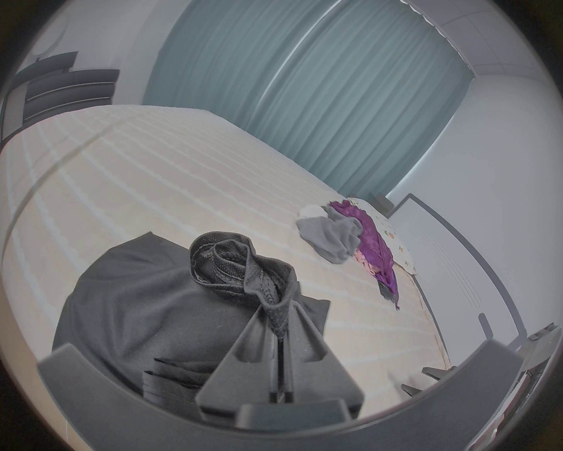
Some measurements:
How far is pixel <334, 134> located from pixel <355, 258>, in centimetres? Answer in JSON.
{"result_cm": 126.8}
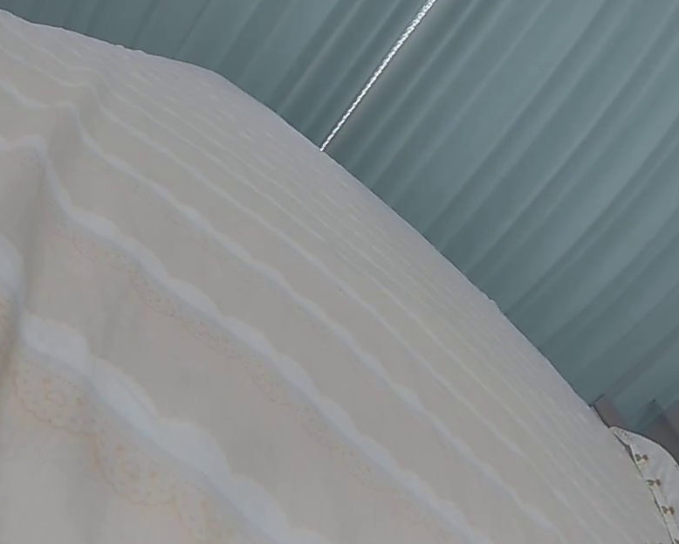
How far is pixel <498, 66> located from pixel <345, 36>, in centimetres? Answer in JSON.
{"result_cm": 44.6}
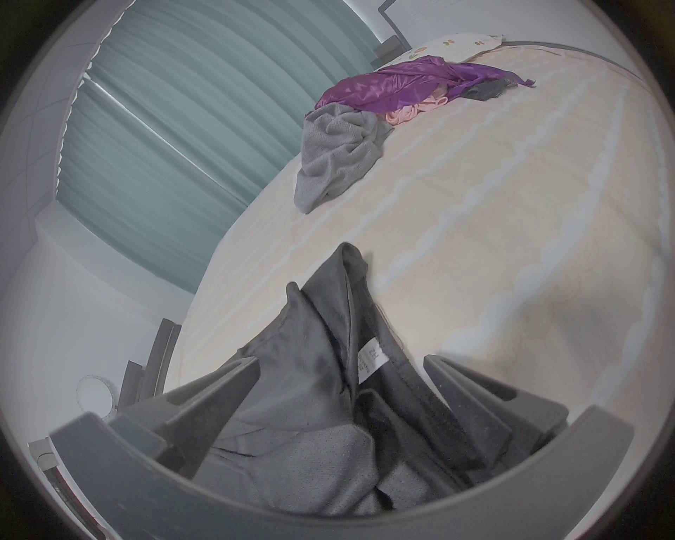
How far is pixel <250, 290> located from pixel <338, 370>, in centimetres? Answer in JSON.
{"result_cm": 27.5}
